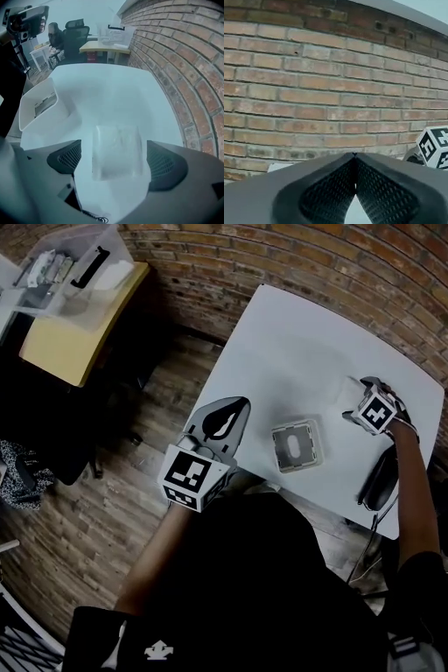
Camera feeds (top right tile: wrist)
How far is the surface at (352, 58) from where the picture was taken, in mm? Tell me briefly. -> Looks like 566 millimetres.
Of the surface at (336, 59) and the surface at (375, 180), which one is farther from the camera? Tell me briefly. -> That would be the surface at (336, 59).
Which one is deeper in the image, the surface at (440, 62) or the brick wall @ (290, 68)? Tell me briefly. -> That's the surface at (440, 62).
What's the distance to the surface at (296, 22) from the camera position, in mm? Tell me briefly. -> About 496 millimetres from the camera.
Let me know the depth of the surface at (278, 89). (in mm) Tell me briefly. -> Roughly 533 millimetres from the viewpoint.
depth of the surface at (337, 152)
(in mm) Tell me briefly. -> Its depth is about 626 millimetres.
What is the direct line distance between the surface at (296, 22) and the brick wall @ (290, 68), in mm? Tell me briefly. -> Around 182 millimetres, point to point.
